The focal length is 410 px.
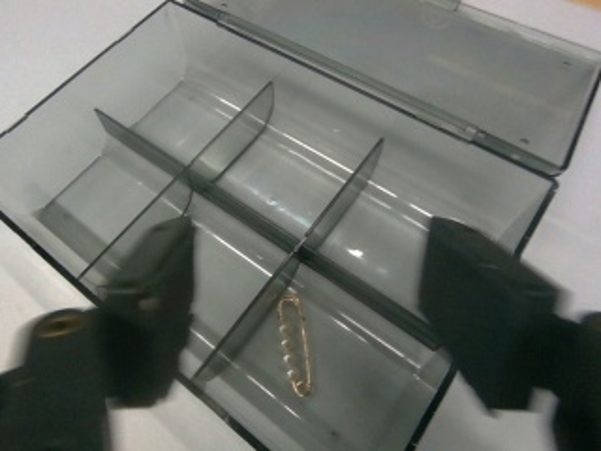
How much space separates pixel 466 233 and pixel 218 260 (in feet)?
0.365

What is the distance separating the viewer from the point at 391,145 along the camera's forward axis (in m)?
0.195

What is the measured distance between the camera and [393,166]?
0.193 metres

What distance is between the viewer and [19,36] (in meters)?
0.242

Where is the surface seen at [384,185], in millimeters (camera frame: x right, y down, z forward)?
(38, -18, 190)

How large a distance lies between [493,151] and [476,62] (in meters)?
0.102

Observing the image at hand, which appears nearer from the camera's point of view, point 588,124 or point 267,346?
point 267,346

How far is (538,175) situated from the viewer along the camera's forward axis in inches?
5.70

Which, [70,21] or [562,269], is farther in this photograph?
[70,21]

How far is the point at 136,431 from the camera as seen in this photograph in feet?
0.480

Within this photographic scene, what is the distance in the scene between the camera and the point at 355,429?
5.79 inches

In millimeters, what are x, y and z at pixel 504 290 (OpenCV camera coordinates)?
(35, 11, 72)

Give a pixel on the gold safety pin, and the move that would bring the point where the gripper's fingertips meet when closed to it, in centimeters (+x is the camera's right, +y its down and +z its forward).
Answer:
[292, 341], offset (-0.3, 3.9, 4.7)

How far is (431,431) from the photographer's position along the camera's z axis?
0.485 feet

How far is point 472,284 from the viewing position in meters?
0.080

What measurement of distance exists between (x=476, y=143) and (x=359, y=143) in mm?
58

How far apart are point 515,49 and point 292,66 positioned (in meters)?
0.133

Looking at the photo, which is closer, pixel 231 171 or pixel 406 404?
pixel 406 404
